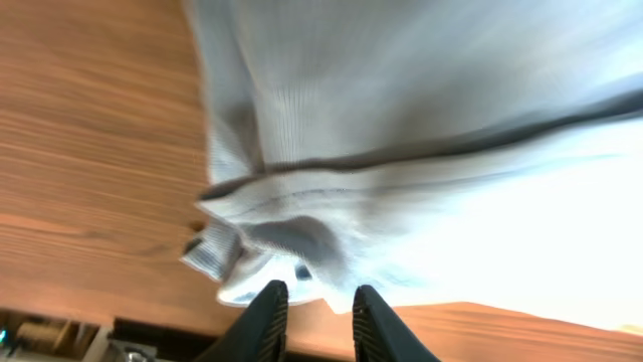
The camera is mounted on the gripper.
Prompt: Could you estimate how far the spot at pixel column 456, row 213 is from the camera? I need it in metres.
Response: ~0.109 metres

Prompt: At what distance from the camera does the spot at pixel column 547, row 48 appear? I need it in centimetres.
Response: ~6.7 centimetres

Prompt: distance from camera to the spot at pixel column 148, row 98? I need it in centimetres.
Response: ~9.4 centimetres

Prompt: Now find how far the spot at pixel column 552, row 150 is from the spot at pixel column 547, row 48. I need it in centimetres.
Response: ~2.9 centimetres

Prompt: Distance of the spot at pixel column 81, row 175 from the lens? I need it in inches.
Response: ~5.2 inches

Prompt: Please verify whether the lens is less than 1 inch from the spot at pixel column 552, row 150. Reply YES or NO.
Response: NO

